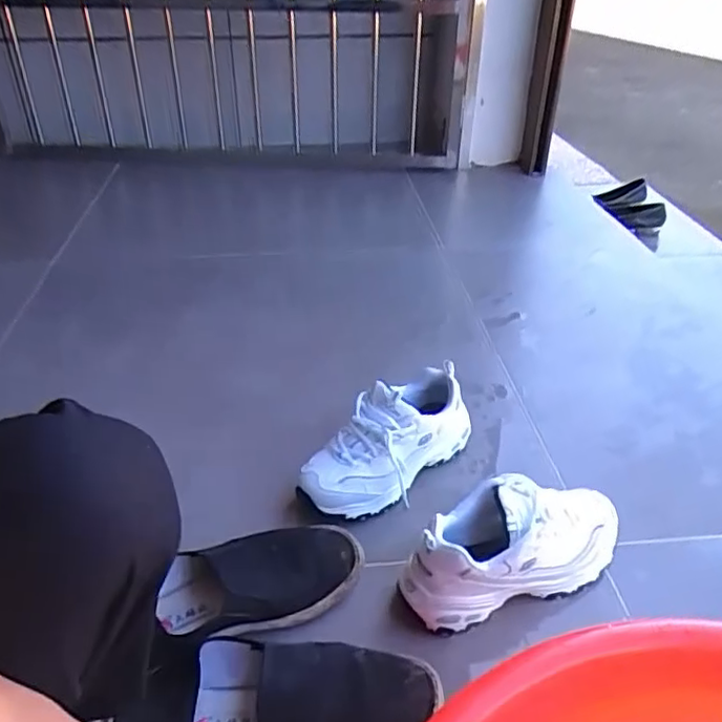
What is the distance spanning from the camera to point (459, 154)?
68.09 inches

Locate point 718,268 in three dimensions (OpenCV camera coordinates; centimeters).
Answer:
(77.0, -20.0, 138.2)

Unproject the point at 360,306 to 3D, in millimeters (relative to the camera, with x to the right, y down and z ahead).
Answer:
(-1, -99, 1173)

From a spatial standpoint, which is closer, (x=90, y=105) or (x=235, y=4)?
(x=235, y=4)

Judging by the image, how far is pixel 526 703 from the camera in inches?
17.00

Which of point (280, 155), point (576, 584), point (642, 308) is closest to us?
point (576, 584)

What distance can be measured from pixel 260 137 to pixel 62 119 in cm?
55.7

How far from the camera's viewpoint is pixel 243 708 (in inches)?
21.84

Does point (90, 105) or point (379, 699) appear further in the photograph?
point (90, 105)

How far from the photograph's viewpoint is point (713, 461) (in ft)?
2.775

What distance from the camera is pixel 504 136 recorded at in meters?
2.067

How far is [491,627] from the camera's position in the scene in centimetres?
63.3

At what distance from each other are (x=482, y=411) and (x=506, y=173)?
3.590 feet

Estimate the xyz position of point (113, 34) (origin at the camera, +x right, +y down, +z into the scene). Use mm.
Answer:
(-545, -720, 1414)

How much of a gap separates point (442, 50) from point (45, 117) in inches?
46.44

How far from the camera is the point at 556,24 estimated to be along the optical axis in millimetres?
1665

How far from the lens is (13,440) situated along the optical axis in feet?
0.949

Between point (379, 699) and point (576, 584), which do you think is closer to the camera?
point (379, 699)

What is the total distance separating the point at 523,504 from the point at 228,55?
138.9cm

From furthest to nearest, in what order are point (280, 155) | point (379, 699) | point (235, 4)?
point (280, 155), point (235, 4), point (379, 699)

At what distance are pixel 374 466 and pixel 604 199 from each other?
4.746ft

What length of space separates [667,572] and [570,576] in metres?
0.127

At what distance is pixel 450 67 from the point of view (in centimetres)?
210.6
